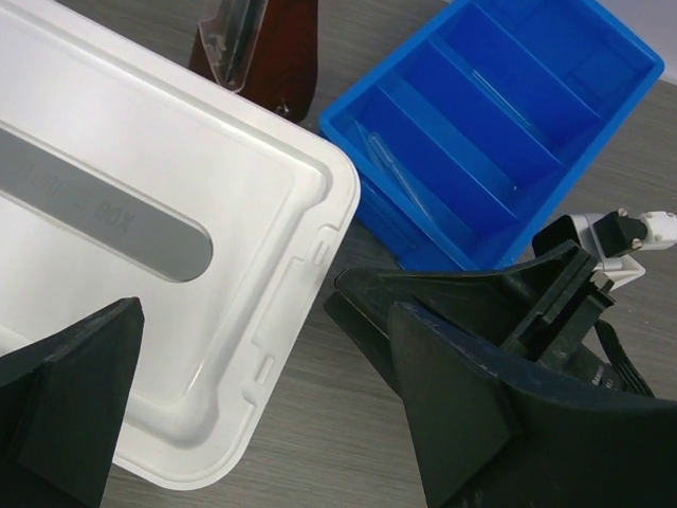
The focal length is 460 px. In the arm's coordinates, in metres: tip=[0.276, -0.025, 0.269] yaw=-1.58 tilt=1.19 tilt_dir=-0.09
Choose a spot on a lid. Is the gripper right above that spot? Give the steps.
Lid: pixel (58, 180)
Where the gripper would land: (227, 348)
Error right in the picture: about -0.098 m
Error up in the picture: about 0.091 m
Picture right, in the arm's axes = (cos(yaw), sin(yaw)) = (cos(-1.58), sin(-1.58)) = (-0.009, -1.000)
Picture up, in the arm's axes = (-sin(yaw), cos(yaw)) = (1.000, -0.009)
Move = error right * picture right + error up * picture up = -0.098 * (-0.009, -1.000) + 0.091 * (1.000, -0.009) = (0.092, 0.097) m
Target = tip + move = (0.276, -0.025) + (0.092, 0.097) = (0.368, 0.072) m
Length of the move = sqrt(0.092^2 + 0.097^2) = 0.134 m
Lined up (within 0.02 m)? 0.134 >= 0.02, so no
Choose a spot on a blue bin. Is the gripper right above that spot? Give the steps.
Blue bin: pixel (488, 110)
Where the gripper would land: (227, 348)
Error right in the picture: about 0.263 m
Error up in the picture: about 0.247 m
Picture right, in the arm's axes = (cos(yaw), sin(yaw)) = (cos(-1.58), sin(-1.58)) = (-0.009, -1.000)
Picture up, in the arm's axes = (-sin(yaw), cos(yaw)) = (1.000, -0.009)
Move = error right * picture right + error up * picture up = 0.263 * (-0.009, -1.000) + 0.247 * (1.000, -0.009) = (0.245, -0.265) m
Target = tip + move = (0.276, -0.025) + (0.245, -0.265) = (0.521, -0.290) m
Length of the move = sqrt(0.245^2 + (-0.265)^2) = 0.361 m
Lined up (within 0.02 m)? 0.361 >= 0.02, so no
